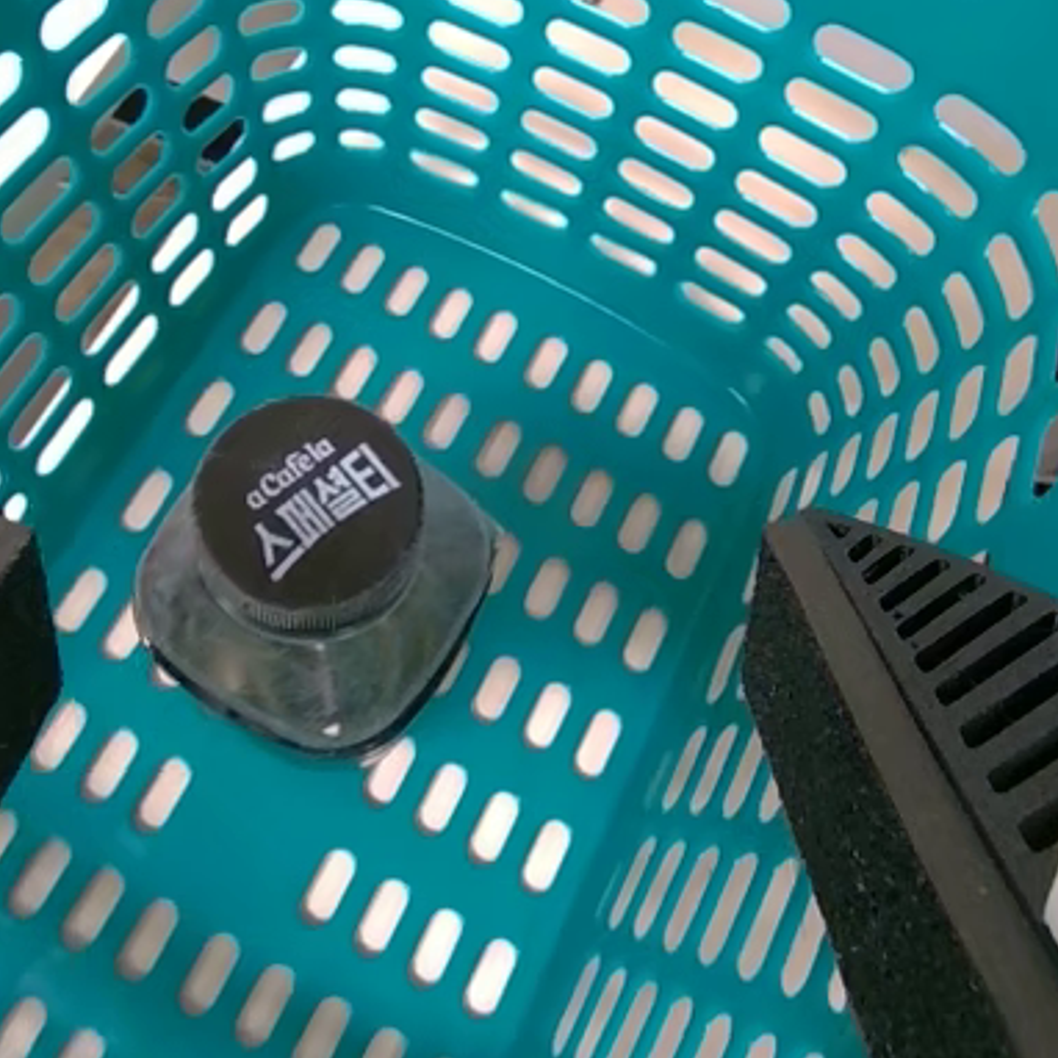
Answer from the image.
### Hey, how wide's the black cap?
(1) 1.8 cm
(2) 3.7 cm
(2)

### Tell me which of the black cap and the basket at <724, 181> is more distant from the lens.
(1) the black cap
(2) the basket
(2)

